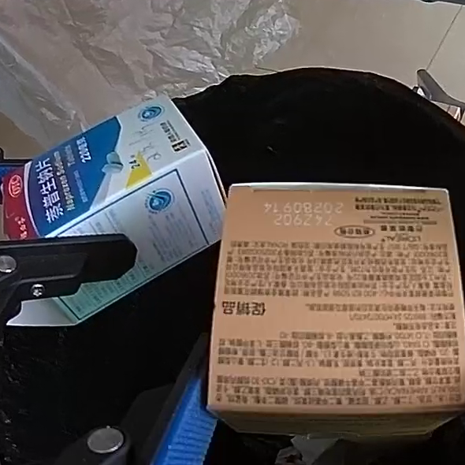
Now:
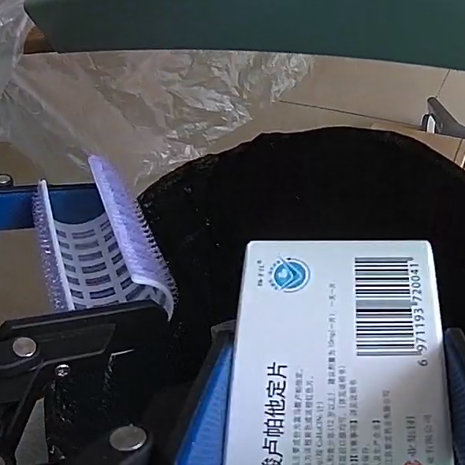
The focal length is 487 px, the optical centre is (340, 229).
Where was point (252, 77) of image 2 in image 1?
[235, 39]
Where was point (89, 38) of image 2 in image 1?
out of view
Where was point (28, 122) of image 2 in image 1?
[2, 76]
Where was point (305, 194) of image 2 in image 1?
[277, 142]
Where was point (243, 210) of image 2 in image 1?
hidden
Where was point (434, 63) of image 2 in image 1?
out of view
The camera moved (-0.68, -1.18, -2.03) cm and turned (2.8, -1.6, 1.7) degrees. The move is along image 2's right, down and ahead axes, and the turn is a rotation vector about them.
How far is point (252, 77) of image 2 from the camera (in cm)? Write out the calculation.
Same point in image 1: (235, 39)
Lens distortion: too large to triangulate
Estimated depth: about 63.0 cm
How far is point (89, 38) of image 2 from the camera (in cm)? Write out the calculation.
Same point in image 1: out of view, so can't triangulate
Estimated depth: about 19.5 cm
